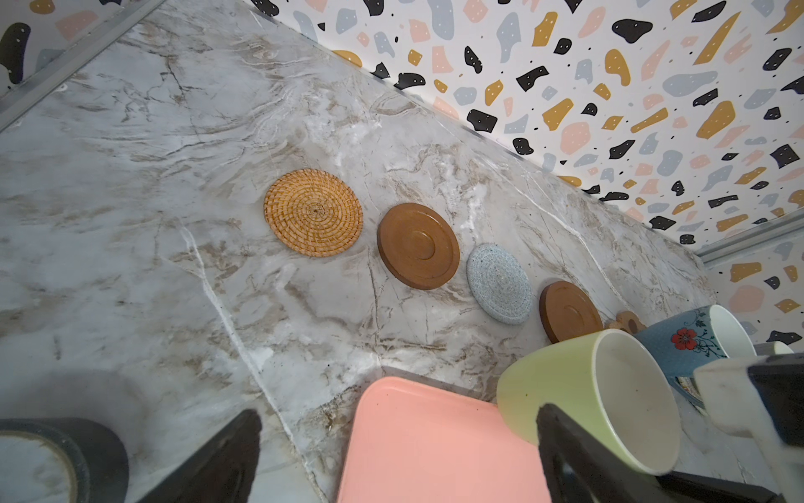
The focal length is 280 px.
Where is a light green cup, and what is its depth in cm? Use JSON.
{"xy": [573, 369], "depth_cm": 19.2}
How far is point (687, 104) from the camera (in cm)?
45.8
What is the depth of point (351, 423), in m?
0.252
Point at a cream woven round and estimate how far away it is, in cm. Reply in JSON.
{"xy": [314, 212], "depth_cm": 31.5}
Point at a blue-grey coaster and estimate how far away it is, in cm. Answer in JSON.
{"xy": [495, 273], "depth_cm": 38.4}
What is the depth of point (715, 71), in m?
0.418
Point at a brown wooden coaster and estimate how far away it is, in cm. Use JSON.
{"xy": [420, 252], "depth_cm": 34.8}
